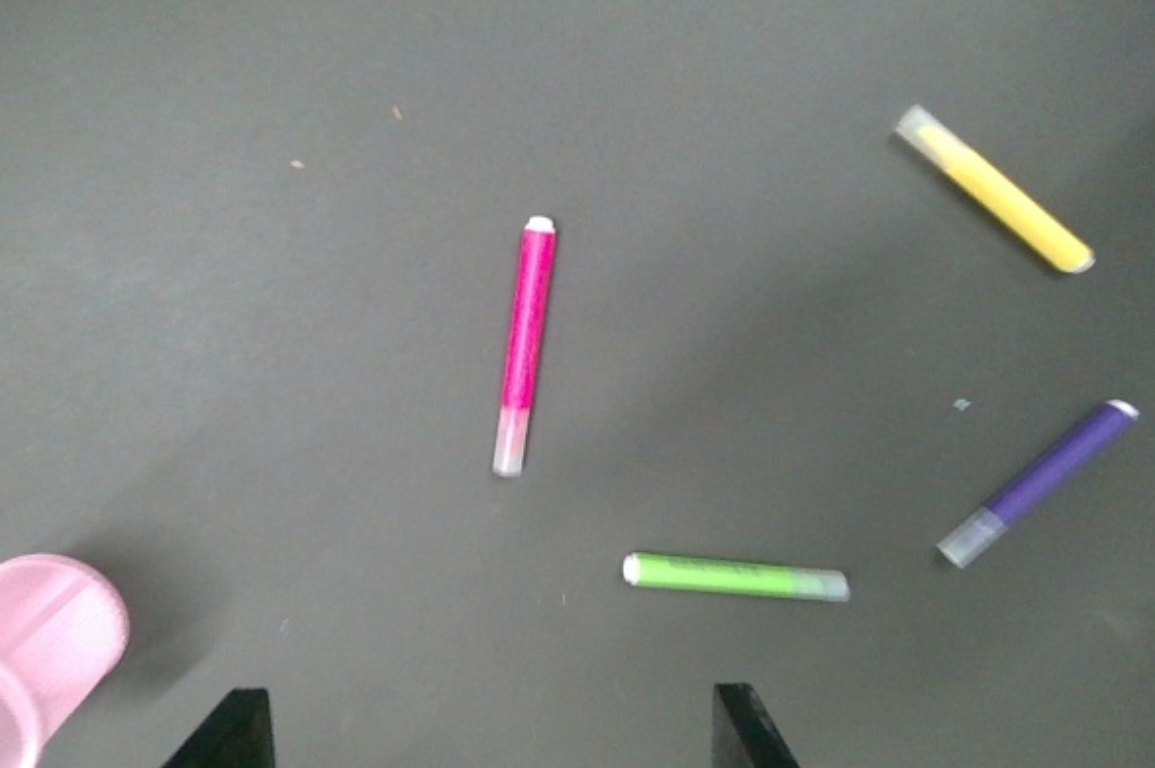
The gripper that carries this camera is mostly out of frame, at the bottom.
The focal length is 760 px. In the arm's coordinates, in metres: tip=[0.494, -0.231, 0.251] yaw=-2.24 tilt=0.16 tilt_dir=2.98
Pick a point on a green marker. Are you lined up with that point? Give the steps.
Green marker: pixel (648, 569)
Going straight down, the gripper lands at: (487, 457)
Offset right in the image ≈ 0.088 m
Offset up in the image ≈ -0.066 m
Image right, in the arm's axes = (cos(yaw), sin(yaw)) = (cos(-2.24), sin(-2.24)) = (-0.620, -0.784)
Image up, in the arm's axes = (-sin(yaw), cos(yaw)) = (0.784, -0.620)
Move = offset right · image right + offset up · image up = 0.088 · (-0.620, -0.784) + (-0.066) · (0.784, -0.620) = (-0.106, -0.028) m
Goal = tip + move = (0.494, -0.231) + (-0.106, -0.028) = (0.388, -0.259) m
Length of the move = √((-0.106)² + (-0.028)²) = 0.110 m
Lined up (within 0.02 m)? 0.110 ≥ 0.02, so no
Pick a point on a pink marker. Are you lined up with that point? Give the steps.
Pink marker: pixel (540, 234)
Going straight down, the gripper lands at: (487, 457)
Offset right in the image ≈ 0.030 m
Offset up in the image ≈ 0.117 m
Image right, in the arm's axes = (cos(yaw), sin(yaw)) = (cos(-2.24), sin(-2.24)) = (-0.620, -0.784)
Image up, in the arm's axes = (-sin(yaw), cos(yaw)) = (0.784, -0.620)
Move = offset right · image right + offset up · image up = 0.030 · (-0.620, -0.784) + 0.117 · (0.784, -0.620) = (0.073, -0.096) m
Goal = tip + move = (0.494, -0.231) + (0.073, -0.096) = (0.567, -0.327) m
Length of the move = √(0.073² + (-0.096)²) = 0.121 m
Lined up (within 0.02 m)? 0.121 ≥ 0.02, so no
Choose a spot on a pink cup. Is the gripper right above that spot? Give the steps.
Pink cup: pixel (12, 655)
Going straight down, the gripper lands at: (487, 457)
Offset right in the image ≈ -0.211 m
Offset up in the image ≈ -0.061 m
Image right, in the arm's axes = (cos(yaw), sin(yaw)) = (cos(-2.24), sin(-2.24)) = (-0.620, -0.784)
Image up, in the arm's axes = (-sin(yaw), cos(yaw)) = (0.784, -0.620)
Move = offset right · image right + offset up · image up = -0.211 · (-0.620, -0.784) + (-0.061) · (0.784, -0.620) = (0.083, 0.203) m
Goal = tip + move = (0.494, -0.231) + (0.083, 0.203) = (0.577, -0.028) m
Length of the move = √(0.083² + 0.203²) = 0.219 m
Lined up (within 0.02 m)? 0.219 ≥ 0.02, so no
